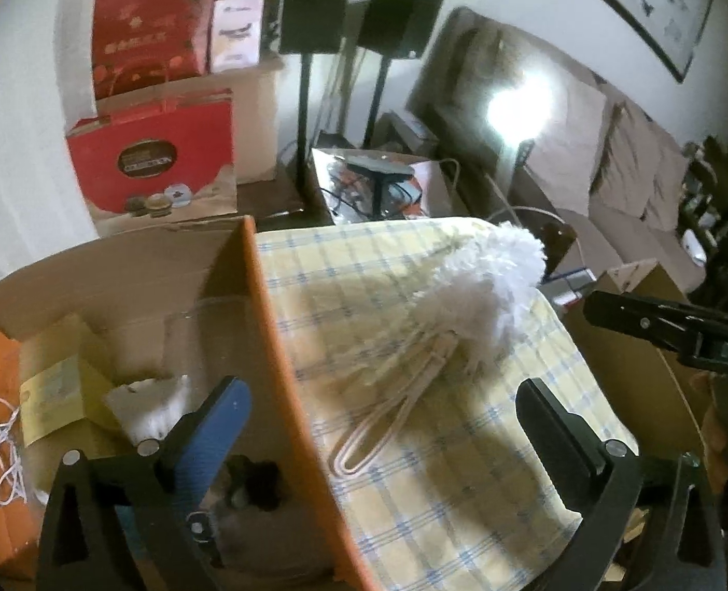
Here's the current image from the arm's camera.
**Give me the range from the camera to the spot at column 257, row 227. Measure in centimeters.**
60.5 centimeters

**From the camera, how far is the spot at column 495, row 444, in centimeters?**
23.0 centimeters

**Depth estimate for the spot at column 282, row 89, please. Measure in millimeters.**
773 millimeters

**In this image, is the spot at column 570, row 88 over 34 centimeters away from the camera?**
yep

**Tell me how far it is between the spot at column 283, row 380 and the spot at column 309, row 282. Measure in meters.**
0.165 meters

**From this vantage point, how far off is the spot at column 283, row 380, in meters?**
0.143 meters

